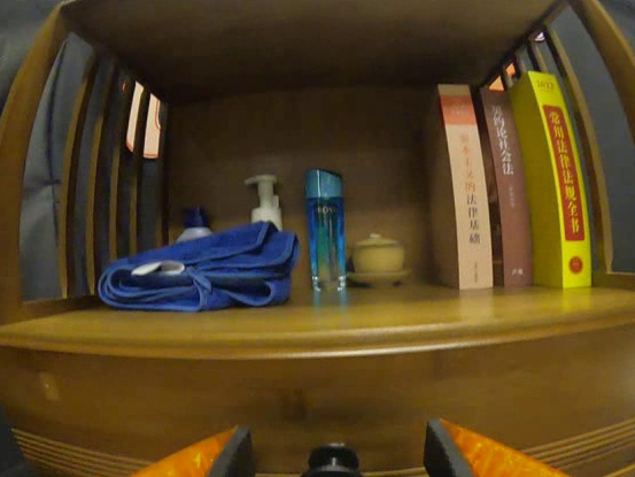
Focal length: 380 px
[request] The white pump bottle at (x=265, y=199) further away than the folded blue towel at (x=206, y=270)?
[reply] yes
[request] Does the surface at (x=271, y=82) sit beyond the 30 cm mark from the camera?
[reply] yes
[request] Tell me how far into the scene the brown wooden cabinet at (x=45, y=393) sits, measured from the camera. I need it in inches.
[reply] 8.2 in
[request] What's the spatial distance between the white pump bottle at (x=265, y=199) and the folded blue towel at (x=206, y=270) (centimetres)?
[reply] 25.5 cm
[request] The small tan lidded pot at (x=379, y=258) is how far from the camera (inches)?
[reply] 19.7 in
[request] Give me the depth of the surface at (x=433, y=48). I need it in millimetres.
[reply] 482 mm
